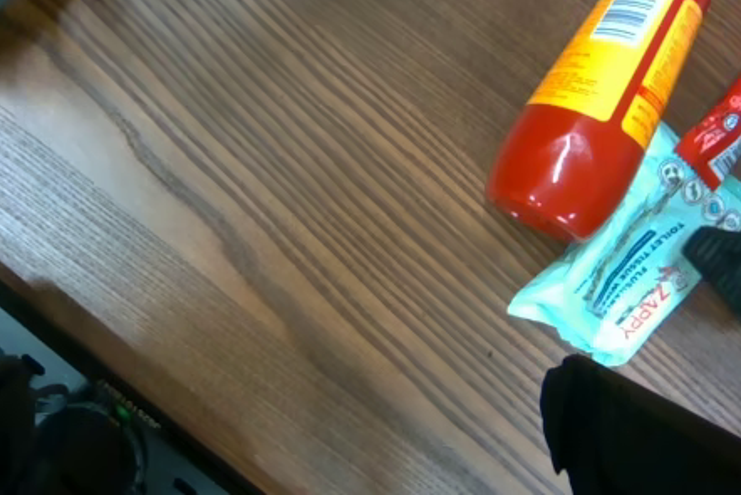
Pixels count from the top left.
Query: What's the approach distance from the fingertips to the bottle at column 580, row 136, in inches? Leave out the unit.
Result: 6.4
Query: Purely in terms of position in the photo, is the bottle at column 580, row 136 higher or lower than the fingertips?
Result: higher
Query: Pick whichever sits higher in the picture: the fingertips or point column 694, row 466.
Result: the fingertips
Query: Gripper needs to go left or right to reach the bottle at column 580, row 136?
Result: right
